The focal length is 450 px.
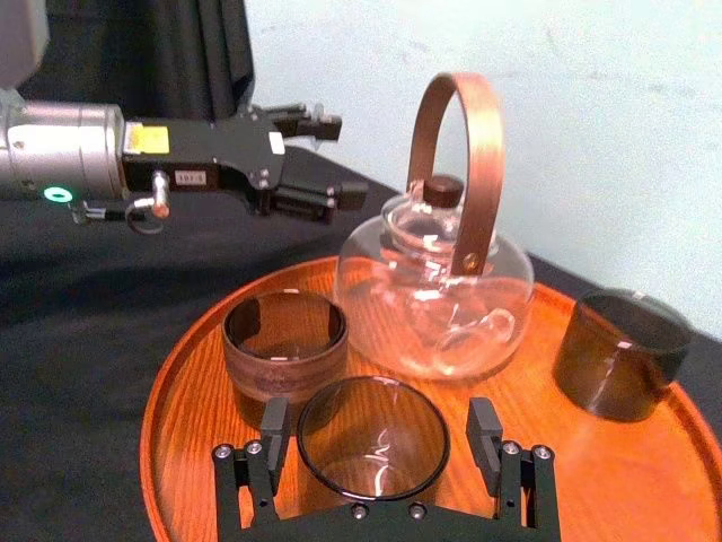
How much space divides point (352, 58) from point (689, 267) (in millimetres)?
502

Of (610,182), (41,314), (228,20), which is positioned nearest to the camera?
(41,314)

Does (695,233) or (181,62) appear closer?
(695,233)

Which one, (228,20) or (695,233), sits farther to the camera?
(228,20)

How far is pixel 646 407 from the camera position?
27.0 centimetres

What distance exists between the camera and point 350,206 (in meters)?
0.29

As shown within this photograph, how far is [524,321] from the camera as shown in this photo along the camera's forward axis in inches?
11.85

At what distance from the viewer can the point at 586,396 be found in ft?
0.92

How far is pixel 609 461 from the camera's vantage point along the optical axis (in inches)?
9.86

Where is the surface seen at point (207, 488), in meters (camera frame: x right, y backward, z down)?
(-0.079, -0.223, 0.107)

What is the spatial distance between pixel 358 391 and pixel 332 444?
0.03 meters

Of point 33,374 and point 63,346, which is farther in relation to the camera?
point 63,346

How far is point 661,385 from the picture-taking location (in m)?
0.26

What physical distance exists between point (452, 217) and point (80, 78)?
0.83 m

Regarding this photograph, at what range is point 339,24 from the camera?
642mm

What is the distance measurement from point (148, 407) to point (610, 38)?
449 millimetres

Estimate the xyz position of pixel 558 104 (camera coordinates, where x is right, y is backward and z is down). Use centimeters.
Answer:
(18.8, -42.4, -16.7)

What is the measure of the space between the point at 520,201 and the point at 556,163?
2.30 inches

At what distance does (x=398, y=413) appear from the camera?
21.9cm

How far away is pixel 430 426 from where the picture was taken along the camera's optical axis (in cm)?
20.2

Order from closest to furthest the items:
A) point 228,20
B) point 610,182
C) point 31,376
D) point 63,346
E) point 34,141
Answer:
point 34,141, point 31,376, point 63,346, point 610,182, point 228,20

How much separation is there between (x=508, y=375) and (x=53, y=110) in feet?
1.07

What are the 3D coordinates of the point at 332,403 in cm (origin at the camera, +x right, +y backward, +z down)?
(-1.5, -21.2, 6.0)
